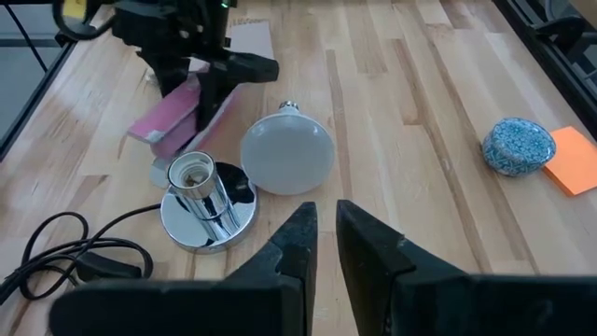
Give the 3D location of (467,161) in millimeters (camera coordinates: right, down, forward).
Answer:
(195, -12, 343)

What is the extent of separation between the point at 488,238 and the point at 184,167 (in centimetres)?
28.9

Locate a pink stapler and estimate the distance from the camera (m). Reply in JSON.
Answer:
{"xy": [175, 114], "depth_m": 0.312}

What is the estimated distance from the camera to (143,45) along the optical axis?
0.928 ft

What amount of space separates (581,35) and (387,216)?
41.9 cm

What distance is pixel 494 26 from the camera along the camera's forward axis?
48.7 centimetres

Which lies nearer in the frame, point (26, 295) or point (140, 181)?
point (26, 295)

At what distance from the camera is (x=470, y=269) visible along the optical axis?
275 mm

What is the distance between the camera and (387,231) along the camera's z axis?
0.080 m

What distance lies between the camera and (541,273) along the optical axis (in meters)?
0.271

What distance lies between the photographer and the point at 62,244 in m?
0.298

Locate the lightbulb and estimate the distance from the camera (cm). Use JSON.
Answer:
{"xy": [286, 155], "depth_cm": 30.0}

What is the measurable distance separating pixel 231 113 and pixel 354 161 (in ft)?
0.551

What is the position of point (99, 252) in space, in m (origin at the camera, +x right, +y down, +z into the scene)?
(-0.188, 0.078, 0.291)

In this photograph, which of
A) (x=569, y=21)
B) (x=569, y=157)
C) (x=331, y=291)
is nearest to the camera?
(x=331, y=291)

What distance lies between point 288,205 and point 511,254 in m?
0.215

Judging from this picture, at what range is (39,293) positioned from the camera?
0.892ft

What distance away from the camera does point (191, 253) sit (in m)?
0.290

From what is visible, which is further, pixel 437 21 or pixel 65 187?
pixel 437 21
